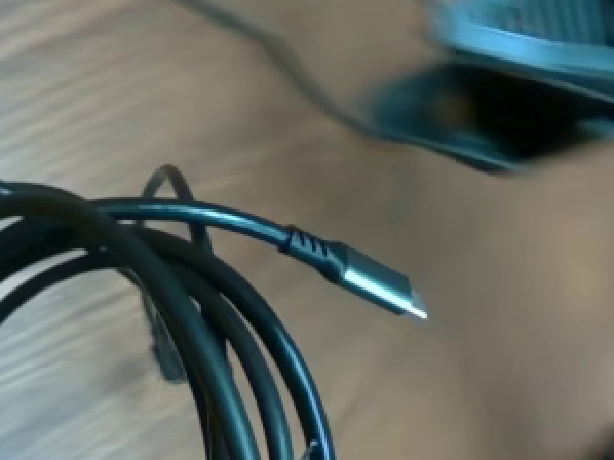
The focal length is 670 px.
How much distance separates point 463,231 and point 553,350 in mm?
143

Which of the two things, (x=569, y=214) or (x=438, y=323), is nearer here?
(x=438, y=323)

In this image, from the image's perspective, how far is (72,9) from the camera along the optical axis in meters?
0.363

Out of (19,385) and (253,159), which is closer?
(19,385)

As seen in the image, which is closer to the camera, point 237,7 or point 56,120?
point 56,120

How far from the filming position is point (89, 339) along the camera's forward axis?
12.94 inches

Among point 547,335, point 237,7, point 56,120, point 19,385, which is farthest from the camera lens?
point 547,335

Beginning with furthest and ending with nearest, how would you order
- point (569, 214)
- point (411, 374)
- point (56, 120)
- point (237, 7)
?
point (569, 214)
point (411, 374)
point (237, 7)
point (56, 120)

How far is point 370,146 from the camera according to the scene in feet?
1.601

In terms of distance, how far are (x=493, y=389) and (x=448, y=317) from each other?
0.072 meters

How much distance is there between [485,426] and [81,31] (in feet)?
1.282

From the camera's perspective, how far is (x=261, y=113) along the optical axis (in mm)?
431

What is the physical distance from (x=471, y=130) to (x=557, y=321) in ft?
1.145

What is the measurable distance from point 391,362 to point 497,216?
0.180 m

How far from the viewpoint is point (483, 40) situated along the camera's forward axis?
0.219 metres

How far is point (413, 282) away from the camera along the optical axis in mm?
486

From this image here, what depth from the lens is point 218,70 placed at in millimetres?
417

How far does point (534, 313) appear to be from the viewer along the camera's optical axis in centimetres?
57.5

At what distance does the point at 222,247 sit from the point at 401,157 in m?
0.178

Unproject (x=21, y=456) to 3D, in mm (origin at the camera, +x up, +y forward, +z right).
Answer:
(-106, 296, -134)

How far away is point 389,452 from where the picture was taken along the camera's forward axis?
43.9cm

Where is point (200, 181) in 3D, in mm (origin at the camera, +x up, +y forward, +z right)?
(28, 391, -63)

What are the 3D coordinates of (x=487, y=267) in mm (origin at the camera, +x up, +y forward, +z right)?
(-31, 546, 144)
